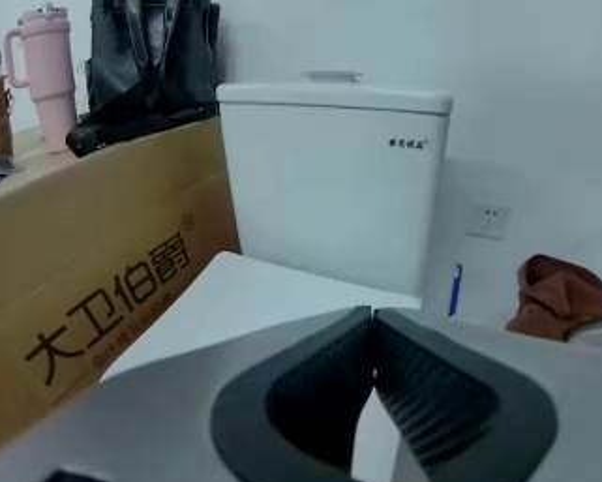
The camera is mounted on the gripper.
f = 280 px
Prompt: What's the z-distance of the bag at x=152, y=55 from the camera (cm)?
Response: 43.7

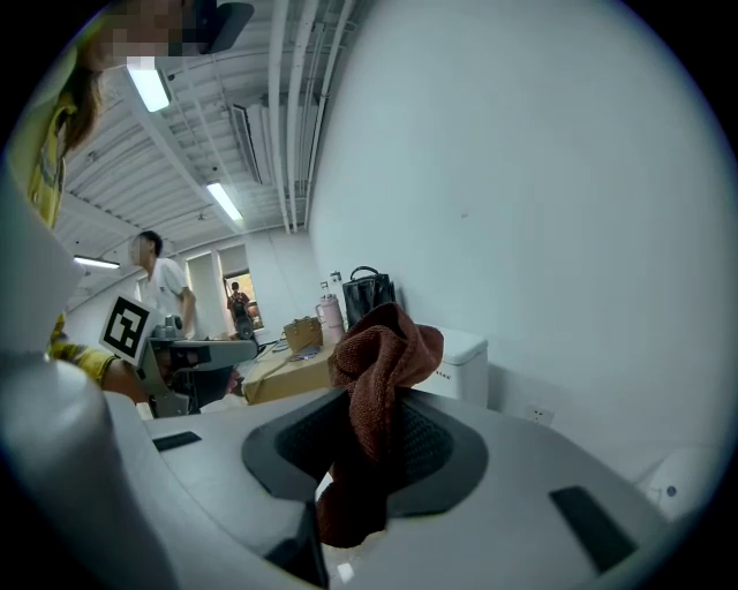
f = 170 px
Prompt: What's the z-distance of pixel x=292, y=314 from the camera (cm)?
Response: 362.2

